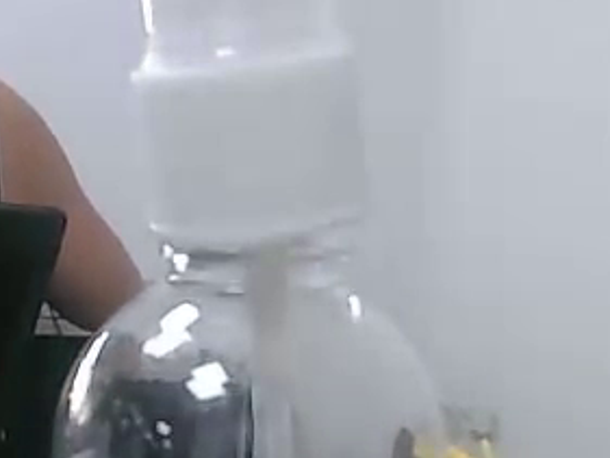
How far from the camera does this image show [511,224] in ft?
4.520

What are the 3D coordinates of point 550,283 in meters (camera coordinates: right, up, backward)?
(0.312, -0.070, -1.286)

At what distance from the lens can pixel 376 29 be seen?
1.756 meters

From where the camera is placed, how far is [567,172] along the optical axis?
1.266 metres

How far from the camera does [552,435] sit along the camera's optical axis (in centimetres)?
126.2

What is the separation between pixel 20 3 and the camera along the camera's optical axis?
73.83 inches

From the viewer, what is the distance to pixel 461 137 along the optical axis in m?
1.526

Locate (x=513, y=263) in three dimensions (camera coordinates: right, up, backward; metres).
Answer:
(0.282, -0.048, -1.365)

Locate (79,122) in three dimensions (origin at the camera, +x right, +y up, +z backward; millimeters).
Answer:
(-434, 205, -1890)

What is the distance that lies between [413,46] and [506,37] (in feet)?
0.866

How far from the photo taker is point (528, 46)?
1.376 metres

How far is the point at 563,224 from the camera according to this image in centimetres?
126.9

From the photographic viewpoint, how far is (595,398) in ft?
3.890

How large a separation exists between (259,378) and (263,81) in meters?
0.029
